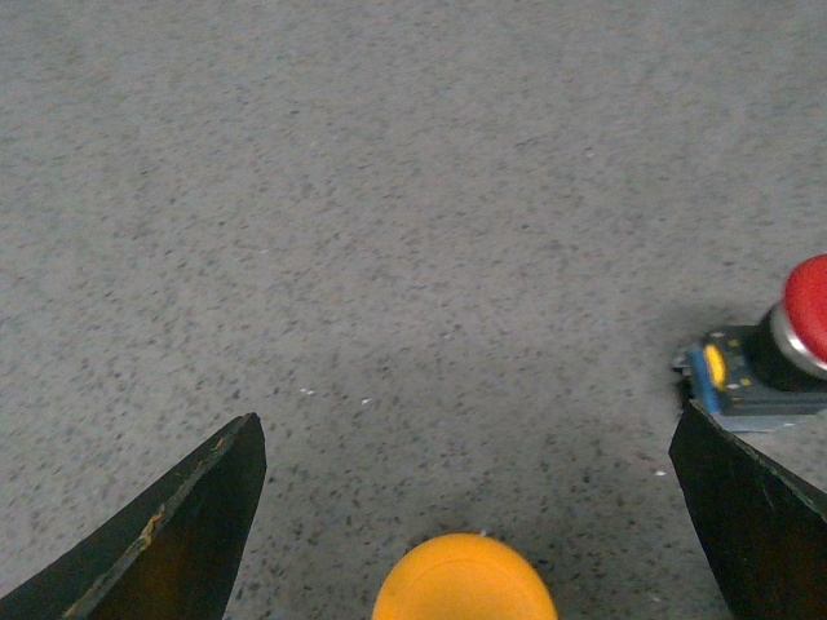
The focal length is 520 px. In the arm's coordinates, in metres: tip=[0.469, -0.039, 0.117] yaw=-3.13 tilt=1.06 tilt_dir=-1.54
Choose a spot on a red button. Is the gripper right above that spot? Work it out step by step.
Red button: pixel (782, 368)
Where the gripper would land: (444, 503)
Gap right in the image: about 0.097 m
Gap up in the image: about 0.028 m
Image right, in the arm's axes = (cos(yaw), sin(yaw)) = (cos(-3.13), sin(-3.13)) = (-1.000, -0.012)
Image up, in the arm's axes = (-sin(yaw), cos(yaw)) = (0.012, -1.000)
Move = gap right * image right + gap up * image up = 0.097 * (-1.000, -0.012) + 0.028 * (0.012, -1.000) = (-0.097, -0.029) m
Goal = tip + move = (0.469, -0.039) + (-0.097, -0.029) = (0.372, -0.068) m
Length of the move = sqrt((-0.097)^2 + (-0.029)^2) = 0.101 m
Lined up (within 0.02 m)? 0.101 >= 0.02, so no
